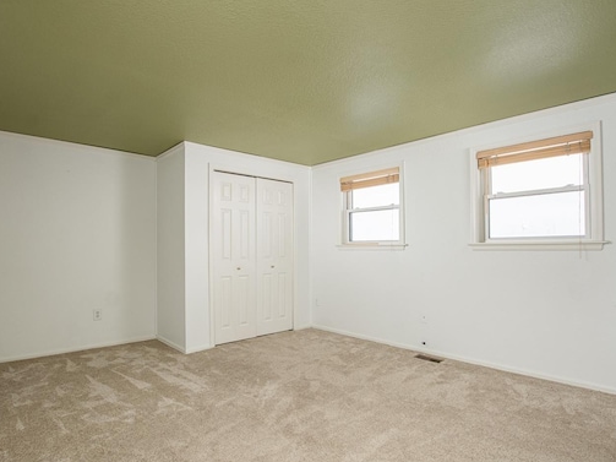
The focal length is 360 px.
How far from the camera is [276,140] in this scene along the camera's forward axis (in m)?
4.07

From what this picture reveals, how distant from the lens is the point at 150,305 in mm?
4722

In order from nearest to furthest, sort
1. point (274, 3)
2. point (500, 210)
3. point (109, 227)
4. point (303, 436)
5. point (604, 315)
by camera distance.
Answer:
point (274, 3), point (303, 436), point (604, 315), point (500, 210), point (109, 227)

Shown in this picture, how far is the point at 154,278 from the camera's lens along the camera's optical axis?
4767 mm

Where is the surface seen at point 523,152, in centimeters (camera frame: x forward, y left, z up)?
(338, -202, 73)

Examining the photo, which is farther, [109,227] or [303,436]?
[109,227]

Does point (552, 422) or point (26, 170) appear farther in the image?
point (26, 170)

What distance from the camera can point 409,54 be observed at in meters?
2.29

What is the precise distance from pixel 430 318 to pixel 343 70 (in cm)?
275

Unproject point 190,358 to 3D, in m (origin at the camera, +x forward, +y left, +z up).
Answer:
(3.81, 1.24, -1.34)

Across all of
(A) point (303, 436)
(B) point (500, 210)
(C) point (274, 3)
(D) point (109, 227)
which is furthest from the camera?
(D) point (109, 227)

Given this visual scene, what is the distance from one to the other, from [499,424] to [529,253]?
159 centimetres

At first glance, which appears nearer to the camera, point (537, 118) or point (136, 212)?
point (537, 118)

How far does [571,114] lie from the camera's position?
308 centimetres

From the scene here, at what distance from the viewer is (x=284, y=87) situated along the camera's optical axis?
8.98 ft

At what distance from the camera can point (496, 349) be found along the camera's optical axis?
345 centimetres

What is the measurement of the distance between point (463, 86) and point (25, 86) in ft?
10.8

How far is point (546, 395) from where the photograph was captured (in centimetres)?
281

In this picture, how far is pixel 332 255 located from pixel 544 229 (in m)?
2.56

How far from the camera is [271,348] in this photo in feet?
13.7

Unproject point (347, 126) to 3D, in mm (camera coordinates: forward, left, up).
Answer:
(3659, -397, 1056)

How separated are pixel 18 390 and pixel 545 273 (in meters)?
4.56

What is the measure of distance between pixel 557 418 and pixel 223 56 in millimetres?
3236
